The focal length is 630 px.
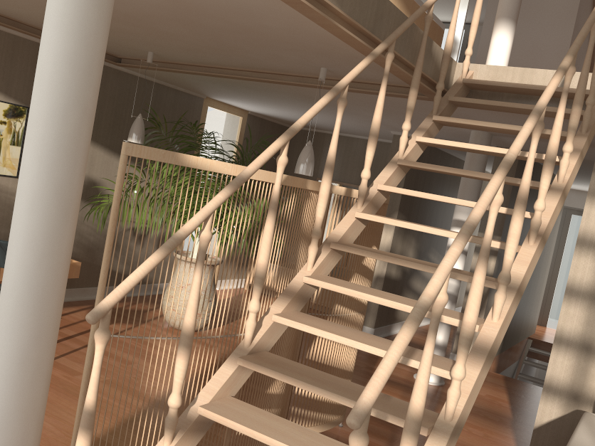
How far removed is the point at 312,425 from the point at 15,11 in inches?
149

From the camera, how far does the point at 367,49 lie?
3.45 m

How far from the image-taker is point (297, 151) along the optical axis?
918cm

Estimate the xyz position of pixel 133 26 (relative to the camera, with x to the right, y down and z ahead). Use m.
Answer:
(-1.17, -1.40, 4.58)

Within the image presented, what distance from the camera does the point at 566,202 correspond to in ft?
34.8

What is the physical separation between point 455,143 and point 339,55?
1.00 metres

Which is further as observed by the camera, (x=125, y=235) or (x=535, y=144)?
(x=125, y=235)

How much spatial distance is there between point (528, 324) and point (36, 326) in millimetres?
8323

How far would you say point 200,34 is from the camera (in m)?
4.37

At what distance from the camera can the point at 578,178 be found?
8.37 metres

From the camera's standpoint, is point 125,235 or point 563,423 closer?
point 563,423

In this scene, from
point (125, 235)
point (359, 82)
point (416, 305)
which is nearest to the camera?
point (416, 305)

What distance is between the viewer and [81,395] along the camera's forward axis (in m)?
2.56

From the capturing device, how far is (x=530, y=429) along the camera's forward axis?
16.6 feet

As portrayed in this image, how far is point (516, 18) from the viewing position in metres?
5.70

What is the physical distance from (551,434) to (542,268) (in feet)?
18.0

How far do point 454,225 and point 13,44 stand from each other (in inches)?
164

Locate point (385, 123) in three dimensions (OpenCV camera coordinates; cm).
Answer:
(93, -105, 664)

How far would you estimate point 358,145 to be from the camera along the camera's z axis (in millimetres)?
8684

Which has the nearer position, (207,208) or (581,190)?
(207,208)

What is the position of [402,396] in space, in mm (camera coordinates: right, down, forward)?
(896, 1481, 5328)

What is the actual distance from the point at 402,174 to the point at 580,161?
101 cm

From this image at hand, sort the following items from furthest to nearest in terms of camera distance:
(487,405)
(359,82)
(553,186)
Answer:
1. (487,405)
2. (359,82)
3. (553,186)
